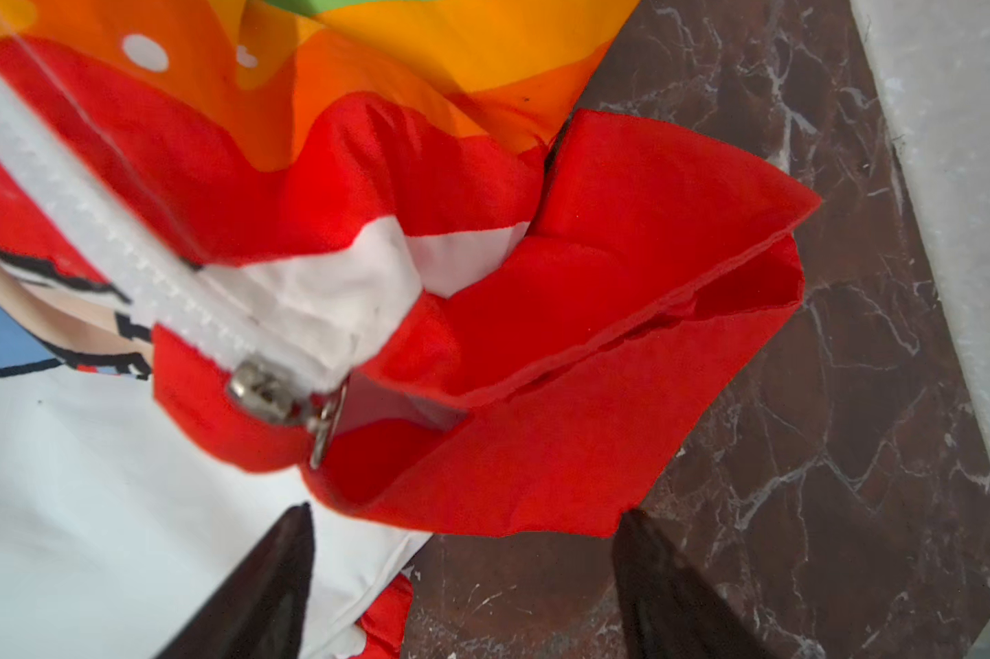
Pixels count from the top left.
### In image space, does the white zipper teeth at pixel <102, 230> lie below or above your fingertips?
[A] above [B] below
A

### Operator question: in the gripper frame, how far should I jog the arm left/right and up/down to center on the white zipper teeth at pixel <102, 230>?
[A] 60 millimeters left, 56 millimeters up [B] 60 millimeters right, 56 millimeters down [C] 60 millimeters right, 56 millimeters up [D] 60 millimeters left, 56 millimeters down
A

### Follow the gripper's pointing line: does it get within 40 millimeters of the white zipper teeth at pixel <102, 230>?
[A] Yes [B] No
B

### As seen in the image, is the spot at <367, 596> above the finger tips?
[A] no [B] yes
A

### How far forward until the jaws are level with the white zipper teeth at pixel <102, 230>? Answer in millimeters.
13 millimeters

